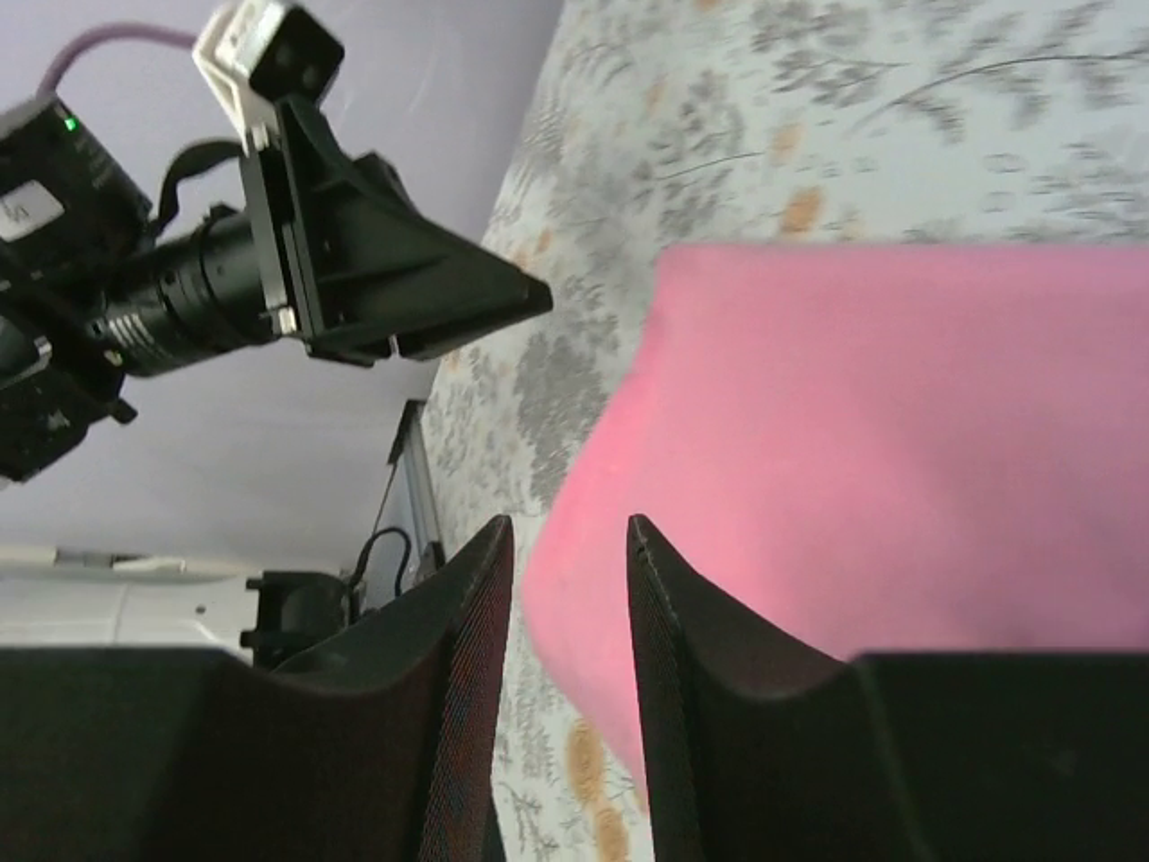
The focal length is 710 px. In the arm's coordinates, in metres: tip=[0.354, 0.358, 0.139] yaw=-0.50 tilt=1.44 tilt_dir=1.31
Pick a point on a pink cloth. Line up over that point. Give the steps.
Pink cloth: pixel (887, 440)
Spot straight below the gripper: (934, 588)
Offset right in the image ≈ -0.003 m
Offset up in the image ≈ 0.046 m
Image right, in the arm's axes = (cos(yaw), sin(yaw)) = (cos(-0.50), sin(-0.50)) = (0.878, -0.479)
Image up, in the arm's axes = (-sin(yaw), cos(yaw)) = (0.479, 0.878)
Move = offset right × image right + offset up × image up = -0.003 × (0.878, -0.479) + 0.046 × (0.479, 0.878) = (0.019, 0.042) m
New position = tip + move = (0.354, 0.358) + (0.019, 0.042) = (0.373, 0.400) m
Distance to move = √(0.019² + 0.042²) = 0.046 m
Lined up already (within 0.02 m)? 0.046 ≥ 0.02, so no
